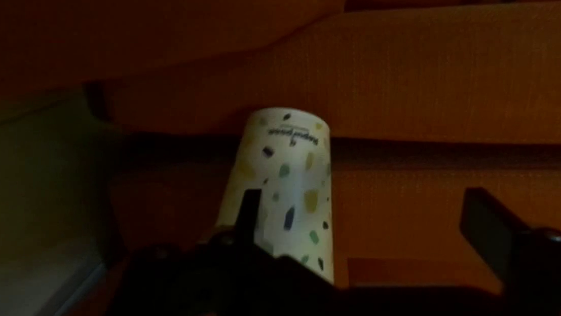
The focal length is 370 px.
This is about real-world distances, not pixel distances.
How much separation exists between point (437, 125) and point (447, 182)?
0.044 meters

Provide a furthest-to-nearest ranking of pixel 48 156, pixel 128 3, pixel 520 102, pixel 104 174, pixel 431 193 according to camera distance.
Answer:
1. pixel 104 174
2. pixel 48 156
3. pixel 431 193
4. pixel 520 102
5. pixel 128 3

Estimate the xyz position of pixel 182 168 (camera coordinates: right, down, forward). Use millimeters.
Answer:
(-83, 9, 320)

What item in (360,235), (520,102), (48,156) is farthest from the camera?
(48,156)

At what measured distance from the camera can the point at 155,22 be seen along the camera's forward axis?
15.1 cm

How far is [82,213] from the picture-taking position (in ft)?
1.183

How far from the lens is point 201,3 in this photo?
0.165m

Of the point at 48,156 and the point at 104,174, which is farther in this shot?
the point at 104,174

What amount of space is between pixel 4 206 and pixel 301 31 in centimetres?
25.1

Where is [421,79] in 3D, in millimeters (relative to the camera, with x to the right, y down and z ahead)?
(91, -51, 235)

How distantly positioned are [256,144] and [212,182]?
86mm

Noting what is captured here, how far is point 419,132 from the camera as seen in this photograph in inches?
9.91

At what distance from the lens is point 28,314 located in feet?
0.999

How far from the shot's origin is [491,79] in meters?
0.224

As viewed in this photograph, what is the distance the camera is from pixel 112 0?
131 millimetres

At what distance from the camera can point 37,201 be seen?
1.024ft

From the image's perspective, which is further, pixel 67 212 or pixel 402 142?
pixel 67 212

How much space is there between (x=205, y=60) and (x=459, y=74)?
0.562 ft

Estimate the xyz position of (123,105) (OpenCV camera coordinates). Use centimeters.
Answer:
(-12.7, -4.2, 30.5)

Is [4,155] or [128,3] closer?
[128,3]

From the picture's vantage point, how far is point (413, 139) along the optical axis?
258mm

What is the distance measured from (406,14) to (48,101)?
0.296m

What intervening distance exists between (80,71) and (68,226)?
0.254m
